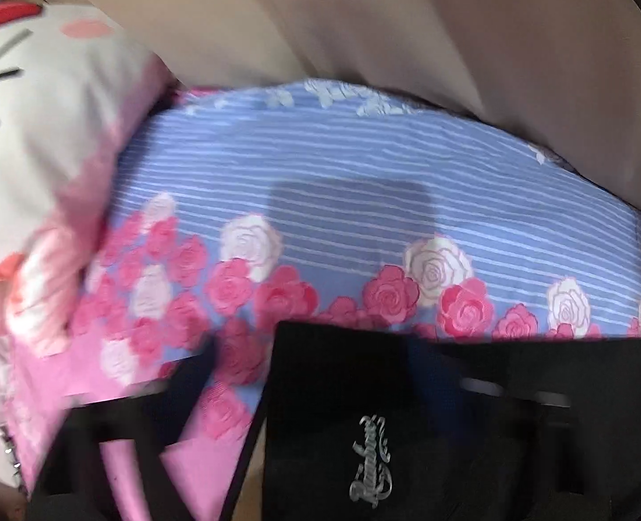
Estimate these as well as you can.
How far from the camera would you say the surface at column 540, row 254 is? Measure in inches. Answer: 4.8 inches
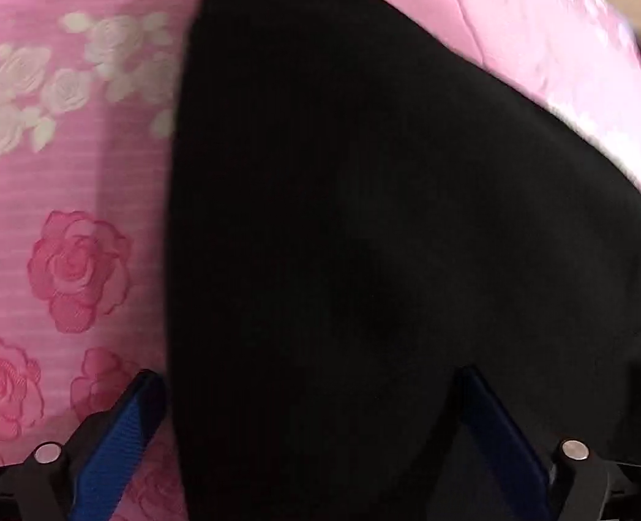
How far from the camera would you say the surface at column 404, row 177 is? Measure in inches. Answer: 5.2 inches
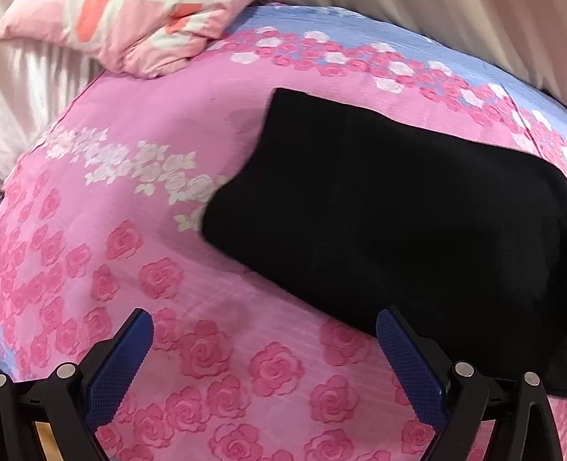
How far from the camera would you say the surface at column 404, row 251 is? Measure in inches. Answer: 7.2 inches
